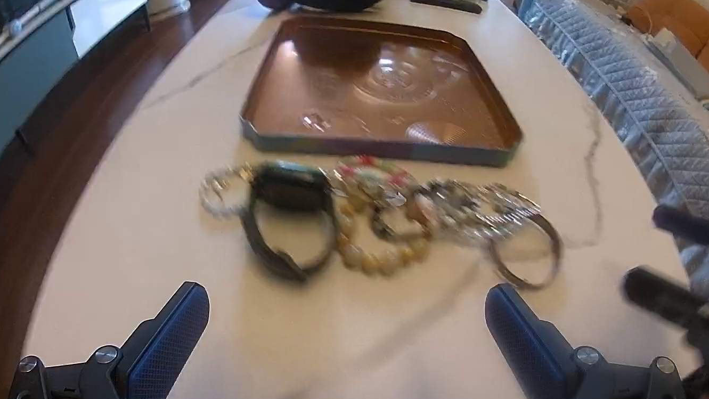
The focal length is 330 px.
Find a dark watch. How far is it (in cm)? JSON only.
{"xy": [286, 186], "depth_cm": 19.7}
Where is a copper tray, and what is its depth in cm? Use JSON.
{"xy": [334, 85], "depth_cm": 31.9}
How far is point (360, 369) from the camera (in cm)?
15.7
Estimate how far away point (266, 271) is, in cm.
19.0
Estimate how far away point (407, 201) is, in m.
0.22
